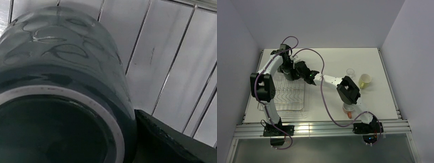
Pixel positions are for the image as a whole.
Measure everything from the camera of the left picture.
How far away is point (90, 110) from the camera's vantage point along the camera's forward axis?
10.5 centimetres

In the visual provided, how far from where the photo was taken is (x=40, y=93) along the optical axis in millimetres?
99

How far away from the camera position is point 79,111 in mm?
104

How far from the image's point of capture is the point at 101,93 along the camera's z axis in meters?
0.105

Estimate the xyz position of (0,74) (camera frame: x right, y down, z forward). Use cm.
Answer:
(-4.0, -0.2, 9.8)

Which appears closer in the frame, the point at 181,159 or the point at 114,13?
the point at 181,159

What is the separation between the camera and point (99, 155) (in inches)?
4.49

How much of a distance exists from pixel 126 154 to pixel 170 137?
2.1 cm

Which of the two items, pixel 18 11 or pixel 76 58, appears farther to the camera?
pixel 18 11

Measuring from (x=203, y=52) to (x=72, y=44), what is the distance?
0.149 m

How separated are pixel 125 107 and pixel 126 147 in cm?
1.7

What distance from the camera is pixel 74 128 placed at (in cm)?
10.8

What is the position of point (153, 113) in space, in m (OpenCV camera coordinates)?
(0.039, 0.029, 0.261)

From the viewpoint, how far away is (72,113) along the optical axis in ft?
0.343

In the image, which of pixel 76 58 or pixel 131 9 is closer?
pixel 76 58

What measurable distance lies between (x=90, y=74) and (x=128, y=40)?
0.124 m

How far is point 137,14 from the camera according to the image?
8.56 inches

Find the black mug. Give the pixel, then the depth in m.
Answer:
[47, 122], 0.105 m
